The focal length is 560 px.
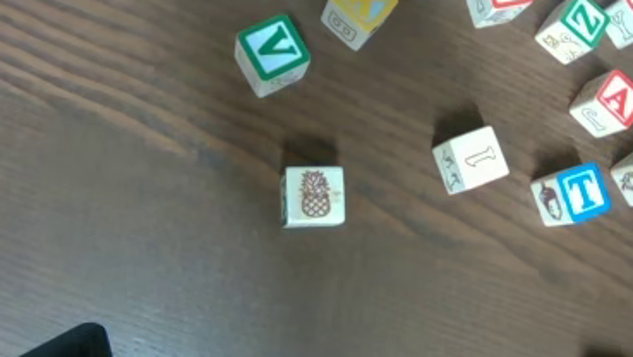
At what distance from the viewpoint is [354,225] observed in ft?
1.07

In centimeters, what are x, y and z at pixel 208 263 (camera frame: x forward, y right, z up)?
(30.9, -5.7, -4.5)

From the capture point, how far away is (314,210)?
0.29 meters

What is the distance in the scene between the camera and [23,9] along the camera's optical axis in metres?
0.31

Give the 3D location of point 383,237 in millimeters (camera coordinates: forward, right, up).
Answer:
(326, 40, -35)

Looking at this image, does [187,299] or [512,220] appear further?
[512,220]

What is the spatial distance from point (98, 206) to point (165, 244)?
39mm

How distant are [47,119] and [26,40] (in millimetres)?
44

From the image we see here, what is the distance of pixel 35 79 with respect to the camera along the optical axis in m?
0.31

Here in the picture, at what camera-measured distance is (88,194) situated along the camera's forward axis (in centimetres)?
30.4

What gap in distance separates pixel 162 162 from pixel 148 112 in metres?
0.03

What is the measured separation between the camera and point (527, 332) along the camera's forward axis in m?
0.33

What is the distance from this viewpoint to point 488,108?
35.1 centimetres

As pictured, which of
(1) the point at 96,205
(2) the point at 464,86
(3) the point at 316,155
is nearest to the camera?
(1) the point at 96,205

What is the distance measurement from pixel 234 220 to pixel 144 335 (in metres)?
0.07

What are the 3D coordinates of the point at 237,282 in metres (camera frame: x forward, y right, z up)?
(0.310, -0.042, -0.056)

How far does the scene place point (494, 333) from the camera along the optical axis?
1.081ft

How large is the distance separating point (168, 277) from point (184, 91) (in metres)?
0.10

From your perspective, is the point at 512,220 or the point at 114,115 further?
the point at 512,220

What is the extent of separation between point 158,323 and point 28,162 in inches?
4.18

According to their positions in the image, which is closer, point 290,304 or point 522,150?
point 290,304

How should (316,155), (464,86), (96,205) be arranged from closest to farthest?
(96,205) → (316,155) → (464,86)

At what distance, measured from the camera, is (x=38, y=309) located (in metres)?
0.29
